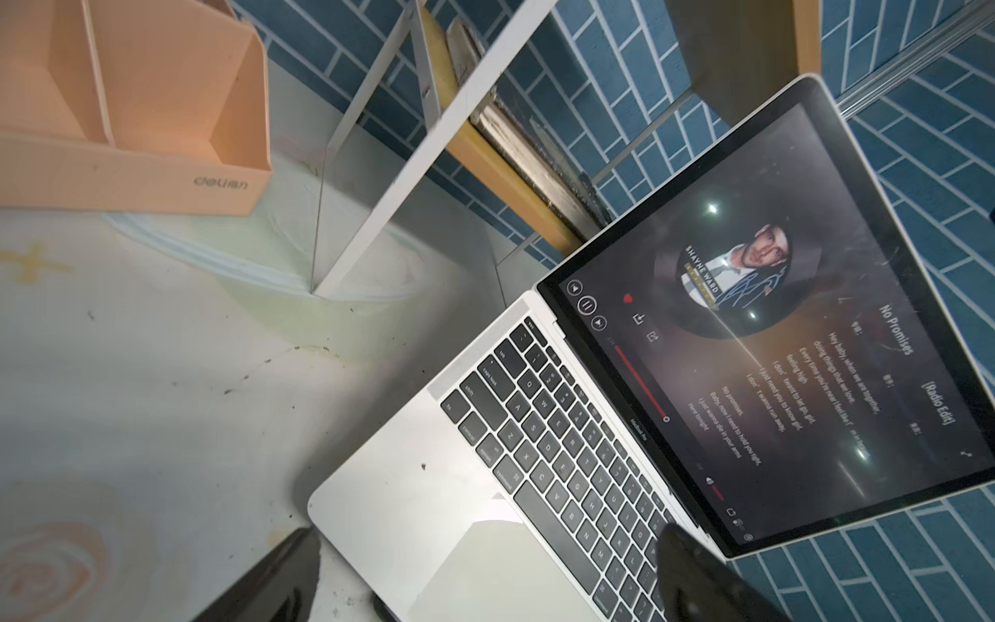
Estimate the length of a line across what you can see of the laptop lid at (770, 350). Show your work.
Real size ~ 29.5 cm
Opposite edges: (675, 176), (863, 518)
Size in the image = sqrt((863 - 675)**2 + (518 - 176)**2) = 390 px
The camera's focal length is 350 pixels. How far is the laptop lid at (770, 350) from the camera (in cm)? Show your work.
Depth = focal length * real size / size in the image = 350 * 29.5 / 390 = 26.5 cm
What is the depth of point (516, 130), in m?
0.24
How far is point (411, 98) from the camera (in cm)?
48.4
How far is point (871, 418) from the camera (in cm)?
25.5
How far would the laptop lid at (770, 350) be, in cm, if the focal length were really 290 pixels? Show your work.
Depth = focal length * real size / size in the image = 290 * 29.5 / 390 = 21.9 cm
